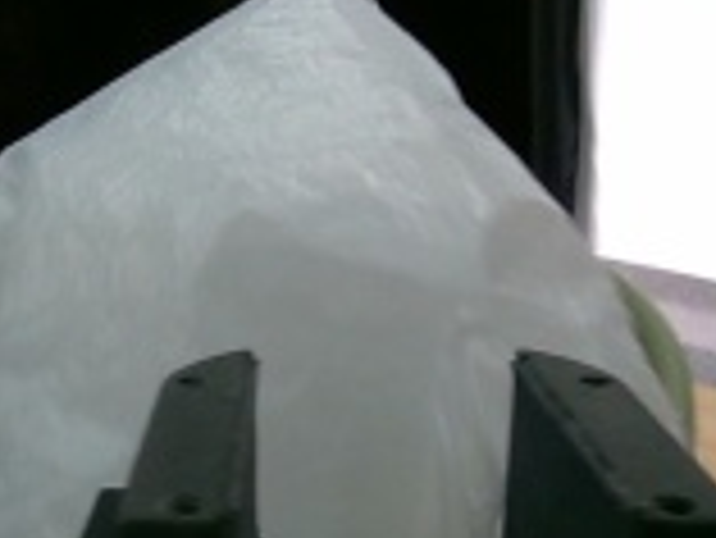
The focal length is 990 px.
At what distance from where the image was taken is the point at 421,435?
0.130 meters

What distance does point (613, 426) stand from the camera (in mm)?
86

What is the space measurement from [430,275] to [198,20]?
1.535 m

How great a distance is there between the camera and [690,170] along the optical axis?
6.173 feet

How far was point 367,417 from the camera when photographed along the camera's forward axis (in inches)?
5.07

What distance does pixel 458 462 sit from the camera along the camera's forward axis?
12.8cm

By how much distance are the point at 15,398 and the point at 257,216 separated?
0.045m

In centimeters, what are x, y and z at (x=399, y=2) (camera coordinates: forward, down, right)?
(161.1, -41.3, 6.1)

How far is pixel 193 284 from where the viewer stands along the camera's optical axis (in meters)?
0.140

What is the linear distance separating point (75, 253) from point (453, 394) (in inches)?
2.48

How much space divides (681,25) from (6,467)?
181.7cm

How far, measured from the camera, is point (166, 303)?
142 mm

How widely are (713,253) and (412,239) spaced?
1899 millimetres

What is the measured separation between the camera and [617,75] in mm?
1896

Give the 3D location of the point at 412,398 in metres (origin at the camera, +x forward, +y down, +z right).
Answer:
(0.130, 0.017, 0.007)

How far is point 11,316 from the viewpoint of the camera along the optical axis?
14.9 centimetres

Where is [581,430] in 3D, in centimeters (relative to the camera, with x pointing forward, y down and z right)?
(8.6, 1.4, 1.9)
